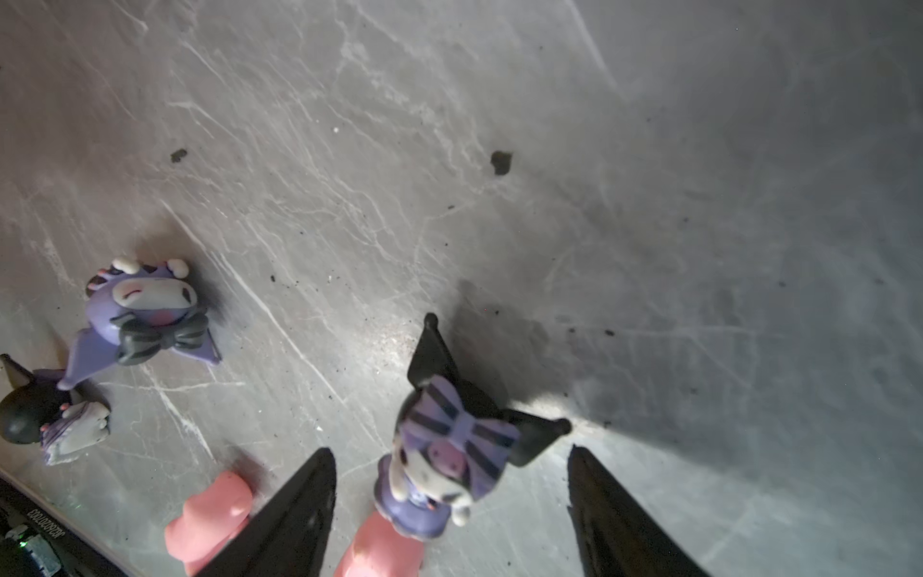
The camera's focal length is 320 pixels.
Distance from the claw tips to the upright figurine at 450,460 is estimated at 10 mm.
